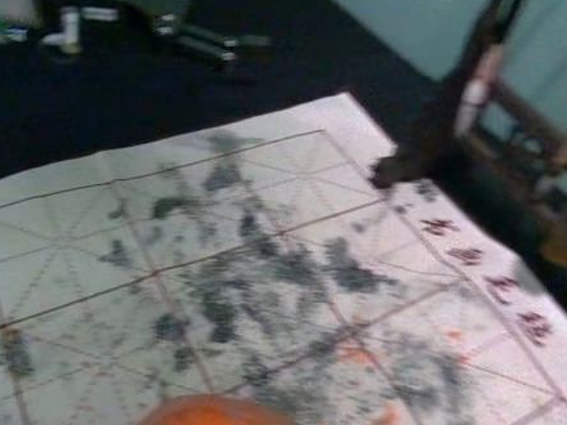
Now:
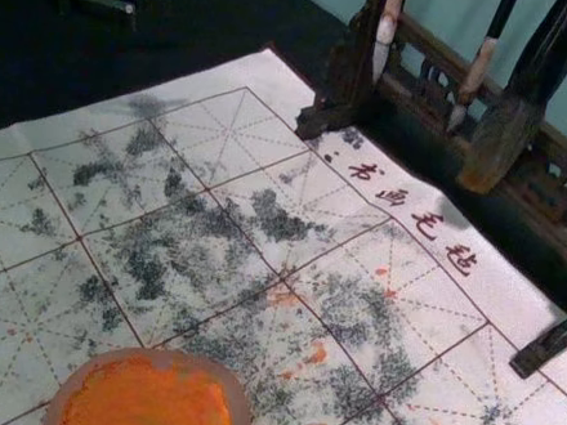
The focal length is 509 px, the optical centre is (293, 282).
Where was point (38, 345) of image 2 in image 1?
[111, 380]
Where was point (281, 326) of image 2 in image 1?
[350, 383]
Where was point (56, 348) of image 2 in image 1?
[128, 385]
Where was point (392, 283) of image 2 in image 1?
[463, 348]
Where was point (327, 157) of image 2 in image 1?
[401, 209]
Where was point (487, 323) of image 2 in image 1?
[561, 399]
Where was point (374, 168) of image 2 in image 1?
[448, 224]
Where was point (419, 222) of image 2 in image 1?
[493, 285]
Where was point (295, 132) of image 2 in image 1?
[369, 179]
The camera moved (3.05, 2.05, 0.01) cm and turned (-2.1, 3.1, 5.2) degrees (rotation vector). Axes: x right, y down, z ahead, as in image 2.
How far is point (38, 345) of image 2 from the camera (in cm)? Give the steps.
Match in image 1: (111, 380)
Lens distortion: small
Corrected for the turn = (111, 380) rotated by (2.1, -3.1, -5.2) degrees = (90, 380)
Parallax in x = 90 - 38 = 52 px
Pixels from centre = 90 - 293 = -203 px
Depth = (focal length * move right - pixels from centre * move ahead) / parallax = (509 * 3.05 - (-203) * 0.01) / 52 = (1552.45 - (-2.03)) / 52 = 1554.48 / 52 = 29.9 cm
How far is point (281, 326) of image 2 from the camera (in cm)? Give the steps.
Match in image 1: (350, 383)
Lens distortion: small
Corrected for the turn = (350, 383) rotated by (2.1, -3.1, -5.2) degrees = (330, 359)
Parallax in x = 330 - 281 = 49 px
Pixels from centre = 330 - 293 = 37 px
Depth = (focal length * move right - pixels from centre * move ahead) / parallax = (509 * 3.05 - 37 * 0.01) / 49 = (1552.45 - 0.37) / 49 = 1552.08 / 49 = 31.7 cm
